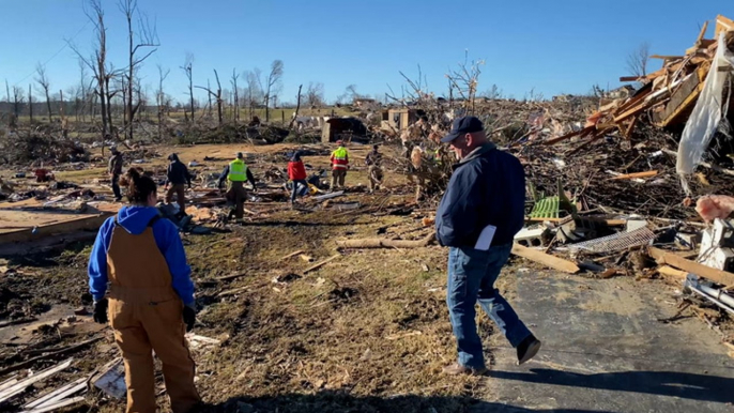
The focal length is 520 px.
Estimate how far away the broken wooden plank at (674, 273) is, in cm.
561.5
